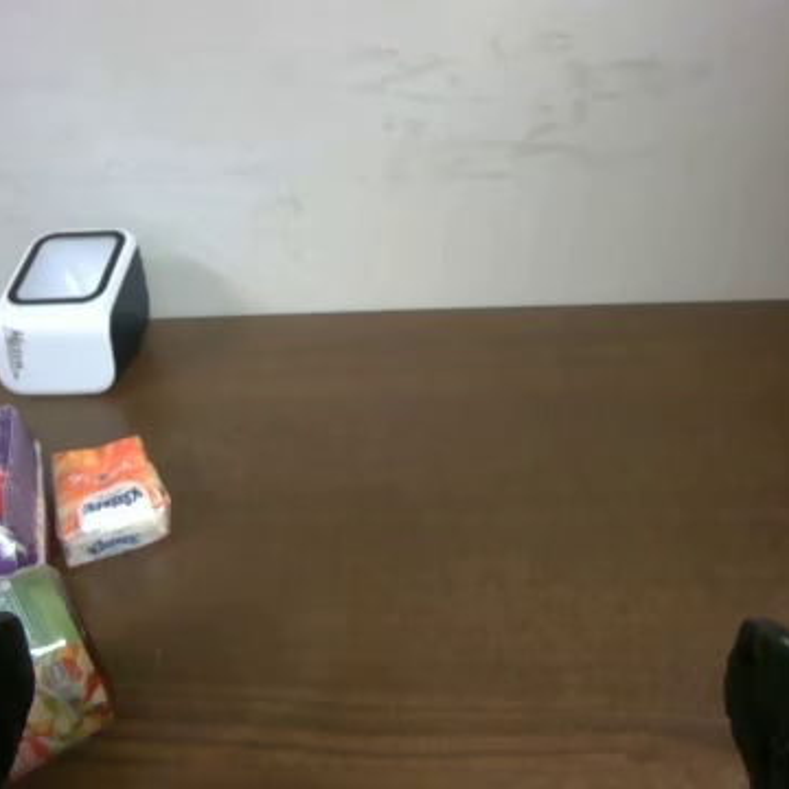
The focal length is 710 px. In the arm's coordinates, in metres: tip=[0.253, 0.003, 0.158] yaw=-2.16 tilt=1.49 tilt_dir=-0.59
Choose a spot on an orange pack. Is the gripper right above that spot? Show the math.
Orange pack: at (110, 494)
Where the gripper would land: below the picture
Error right in the picture: about -0.146 m
Error up in the picture: about 0.229 m
Picture right, in the arm's axes = (cos(yaw), sin(yaw)) = (cos(-2.16), sin(-2.16)) = (-0.556, -0.831)
Picture up, in the arm's axes = (-sin(yaw), cos(yaw)) = (0.831, -0.556)
Move = error right * picture right + error up * picture up = -0.146 * (-0.556, -0.831) + 0.229 * (0.831, -0.556) = (0.271, -0.006) m
Target = tip + move = (0.253, 0.003) + (0.271, -0.006) = (0.524, -0.003) m
Distance to move = sqrt(0.271^2 + (-0.006)^2) = 0.271 m
Lined up (within 0.02 m)? 0.271 >= 0.02, so no
